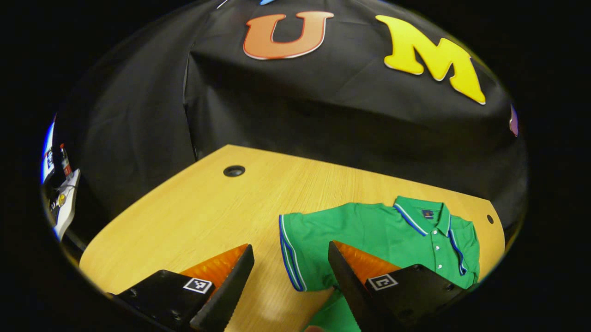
The spot at pixel (x=376, y=147) or the spot at pixel (x=310, y=221): which one is nearer the camera? Format: JSON
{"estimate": "spot at pixel (x=310, y=221)"}
At which pixel can you see the wooden table, and how far away, in mm? Format: JSON
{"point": [193, 212], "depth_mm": 217}
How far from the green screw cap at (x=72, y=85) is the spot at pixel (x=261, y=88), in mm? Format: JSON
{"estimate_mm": null}
